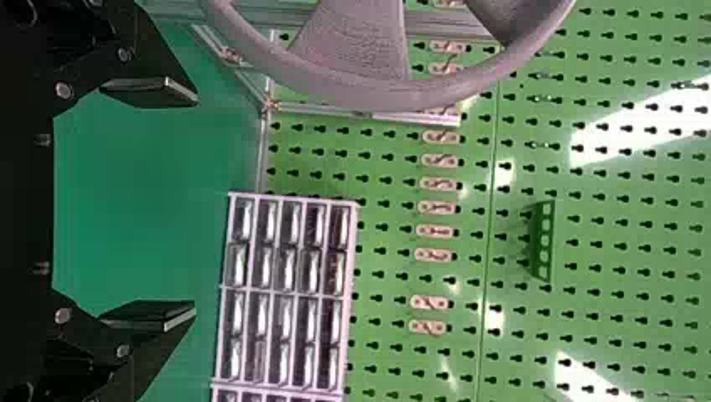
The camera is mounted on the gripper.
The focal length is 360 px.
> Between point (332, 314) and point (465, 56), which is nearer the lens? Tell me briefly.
Looks like point (332, 314).
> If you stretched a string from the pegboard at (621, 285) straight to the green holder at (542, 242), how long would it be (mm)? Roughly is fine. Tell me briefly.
The distance is about 206 mm.
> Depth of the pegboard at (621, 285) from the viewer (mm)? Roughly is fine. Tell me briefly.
746 mm or so.
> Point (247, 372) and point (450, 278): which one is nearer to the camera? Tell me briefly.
Point (247, 372) is closest.
